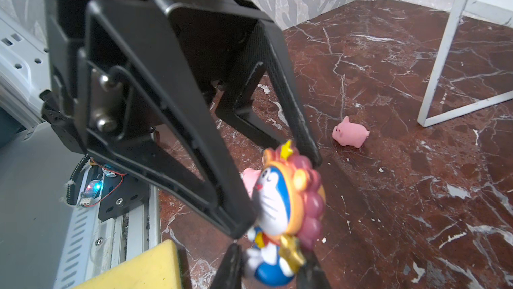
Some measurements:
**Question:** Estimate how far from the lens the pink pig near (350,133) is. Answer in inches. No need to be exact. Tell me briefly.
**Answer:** Looks like 12 inches.

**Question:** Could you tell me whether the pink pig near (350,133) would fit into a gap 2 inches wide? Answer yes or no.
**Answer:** Yes.

